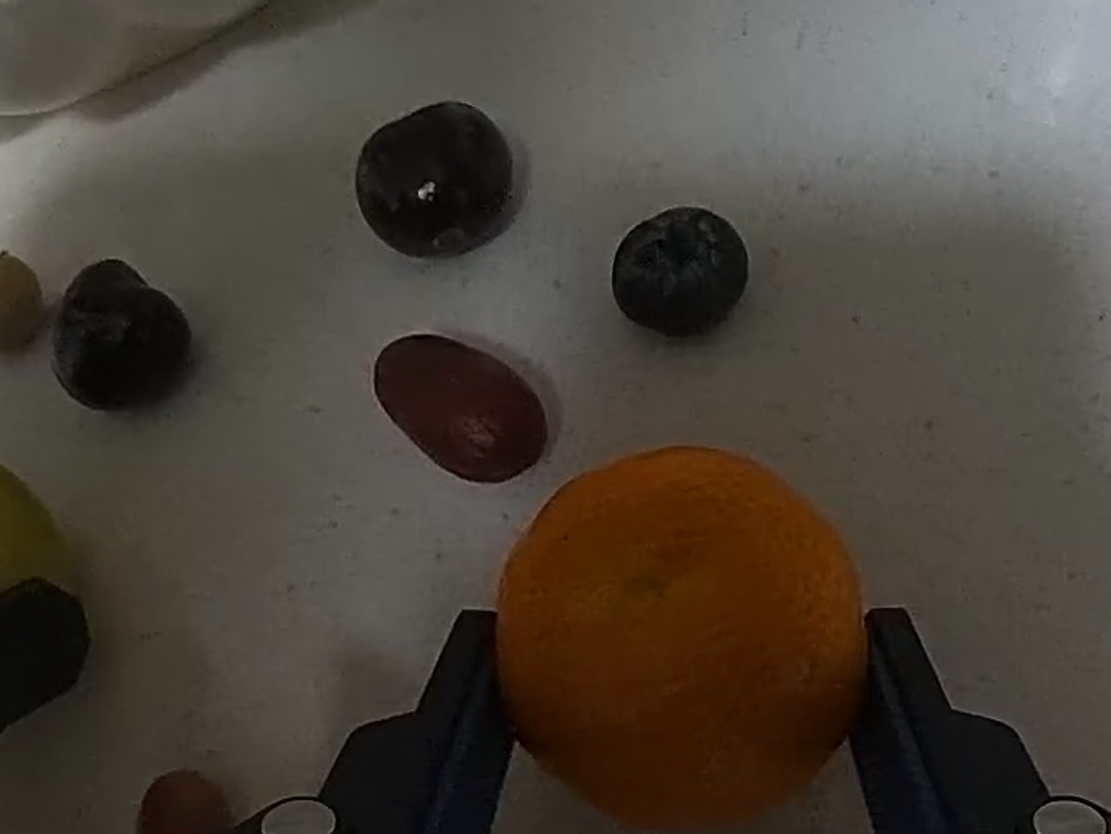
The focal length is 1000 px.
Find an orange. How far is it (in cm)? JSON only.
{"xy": [679, 631], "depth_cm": 9.9}
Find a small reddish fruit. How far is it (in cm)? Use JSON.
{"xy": [180, 815], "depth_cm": 12.2}
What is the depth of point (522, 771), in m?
0.13
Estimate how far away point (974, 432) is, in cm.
15.0
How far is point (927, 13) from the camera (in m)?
0.20
